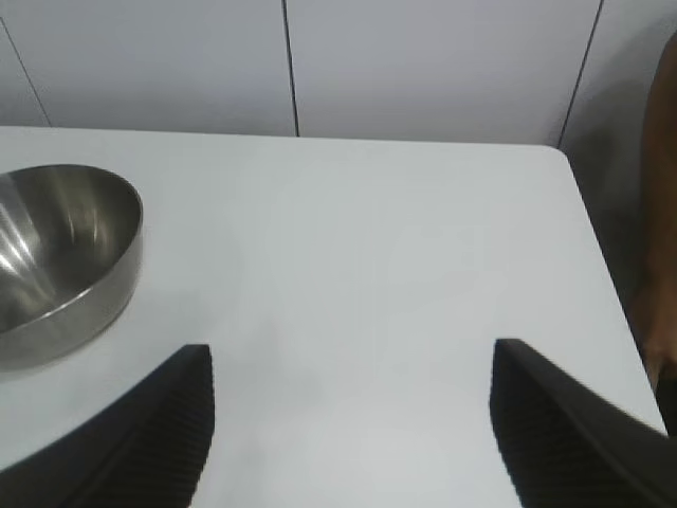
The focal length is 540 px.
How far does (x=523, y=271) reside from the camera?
20.18 inches

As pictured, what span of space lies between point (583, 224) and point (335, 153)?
11.67 inches

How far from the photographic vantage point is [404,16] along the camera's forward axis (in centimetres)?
65.2

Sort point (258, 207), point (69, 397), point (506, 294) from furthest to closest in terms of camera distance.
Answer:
point (258, 207), point (506, 294), point (69, 397)

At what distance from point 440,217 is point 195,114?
1.266ft

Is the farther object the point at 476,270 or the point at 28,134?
the point at 28,134

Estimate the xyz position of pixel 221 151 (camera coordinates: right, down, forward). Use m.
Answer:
(-0.150, -0.113, 0.676)

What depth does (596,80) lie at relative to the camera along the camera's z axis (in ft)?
2.243

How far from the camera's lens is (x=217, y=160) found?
660 millimetres

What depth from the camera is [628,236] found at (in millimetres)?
825

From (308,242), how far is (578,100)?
1.362 ft

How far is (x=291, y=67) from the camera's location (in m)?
0.703

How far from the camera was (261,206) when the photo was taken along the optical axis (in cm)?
58.8

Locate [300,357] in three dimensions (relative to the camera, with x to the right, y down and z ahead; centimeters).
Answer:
(-3.3, 9.1, 43.0)

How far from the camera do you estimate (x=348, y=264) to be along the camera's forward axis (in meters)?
0.517

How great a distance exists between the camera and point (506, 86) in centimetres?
69.8

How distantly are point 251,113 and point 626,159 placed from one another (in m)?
0.516

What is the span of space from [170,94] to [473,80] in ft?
1.318

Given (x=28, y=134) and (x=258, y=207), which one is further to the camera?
(x=28, y=134)

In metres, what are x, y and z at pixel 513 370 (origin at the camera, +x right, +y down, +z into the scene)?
(0.033, 0.025, 0.106)

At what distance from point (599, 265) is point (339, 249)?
25.0cm

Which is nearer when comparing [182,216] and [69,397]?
[69,397]

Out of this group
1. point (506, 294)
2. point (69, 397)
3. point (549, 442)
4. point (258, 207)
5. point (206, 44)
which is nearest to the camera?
point (549, 442)
